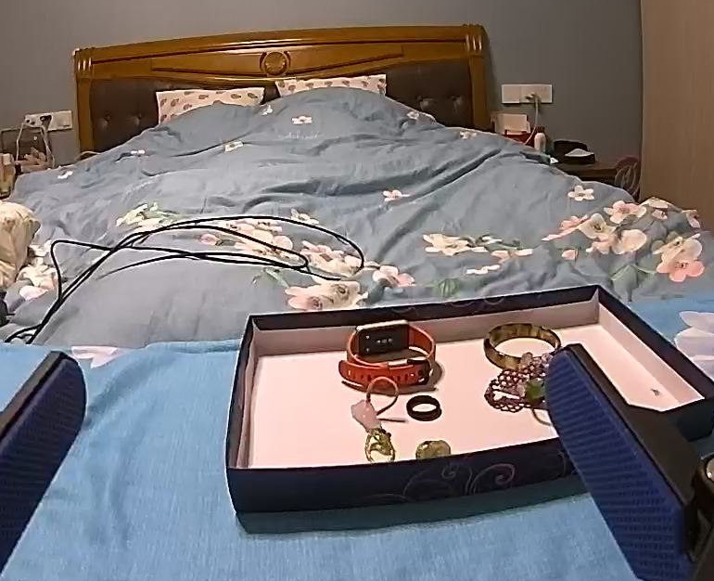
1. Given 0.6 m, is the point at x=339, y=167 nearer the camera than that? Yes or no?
no
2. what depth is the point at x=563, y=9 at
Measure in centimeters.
230.1 cm
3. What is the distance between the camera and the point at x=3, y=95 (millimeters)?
2251 mm
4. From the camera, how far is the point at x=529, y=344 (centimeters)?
44.6 cm
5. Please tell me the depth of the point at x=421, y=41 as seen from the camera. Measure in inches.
89.2 in
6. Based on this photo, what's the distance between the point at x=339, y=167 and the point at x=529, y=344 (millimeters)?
1062 mm
